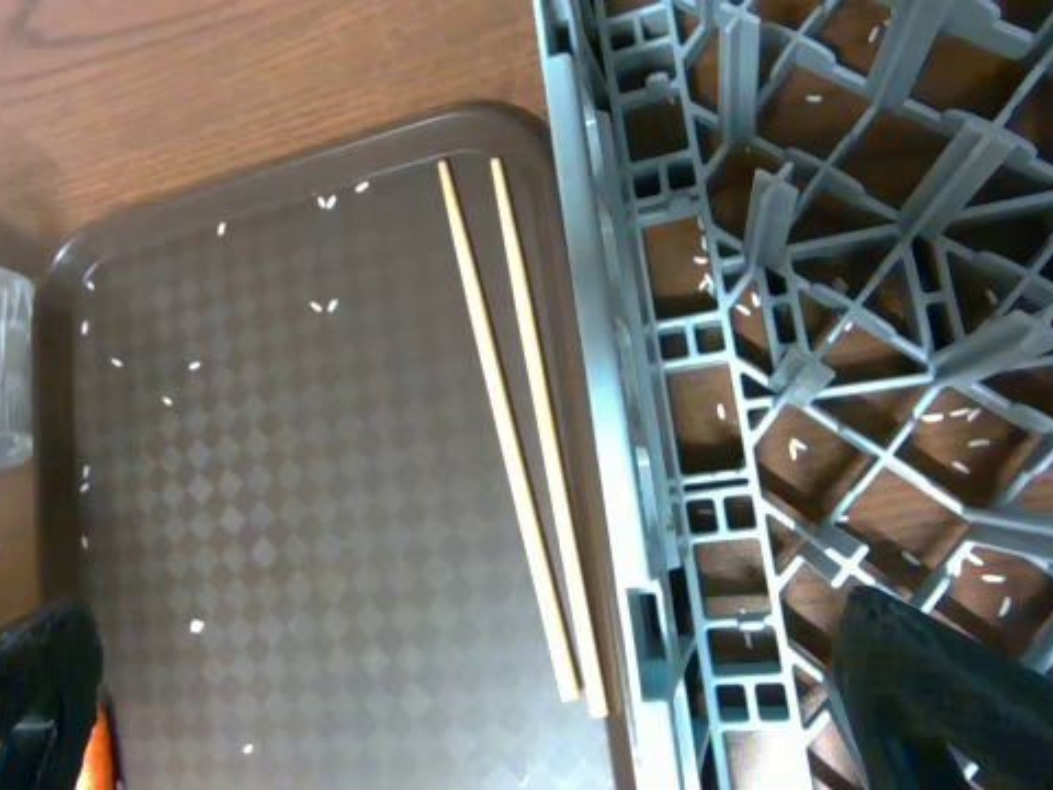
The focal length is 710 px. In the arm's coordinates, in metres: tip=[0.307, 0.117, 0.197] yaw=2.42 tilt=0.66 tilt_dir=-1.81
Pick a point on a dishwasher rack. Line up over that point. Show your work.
Dishwasher rack: pixel (878, 330)
Going straight down, the gripper lands at: (607, 575)
Error right in the picture ≈ 0.083 m
Error up in the picture ≈ 0.080 m
Picture right, in the arm's axes = (cos(yaw), sin(yaw)) = (cos(2.42), sin(2.42)) = (-0.751, 0.661)
Picture up, in the arm's axes = (-sin(yaw), cos(yaw)) = (-0.661, -0.751)
Move = error right × picture right + error up × picture up = 0.083 × (-0.751, 0.661) + 0.080 × (-0.661, -0.751) = (-0.115, -0.005) m
New position = tip + move = (0.307, 0.117) + (-0.115, -0.005) = (0.192, 0.112) m
Length of the move = √((-0.115)² + (-0.005)²) = 0.115 m
Lined up before the move (within 0.02 m)? 0.115 ≥ 0.02, so no
